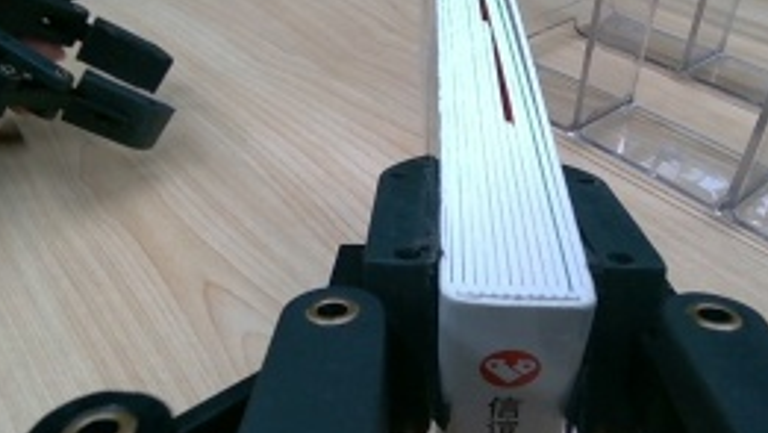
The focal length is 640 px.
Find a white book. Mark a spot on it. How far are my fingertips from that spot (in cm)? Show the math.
Where the fingertips would meet: pixel (485, 231), depth ≈ 11.2 cm
White book: pixel (516, 278), depth ≈ 7.4 cm
Forward = object depth − fingertip depth = 7.4 − 11.2 = -3.8 cm
Right of the fingertips ≈ 0.1 cm
Down from the fingertips ≈ 0.3 cm
Distance = √(forward² + right² + down²) = √((-3.8)² + 0.1² + 0.3²) = 3.8 cm
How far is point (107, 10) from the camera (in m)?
0.44
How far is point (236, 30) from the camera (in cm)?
41.4
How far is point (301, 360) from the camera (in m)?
0.06
